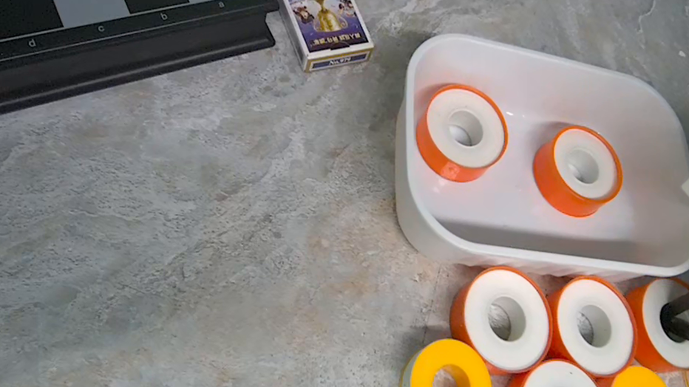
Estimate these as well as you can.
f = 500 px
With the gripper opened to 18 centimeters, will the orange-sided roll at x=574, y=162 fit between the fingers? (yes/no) Yes
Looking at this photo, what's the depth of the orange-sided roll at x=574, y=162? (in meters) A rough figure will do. Looks like 0.43 meters.
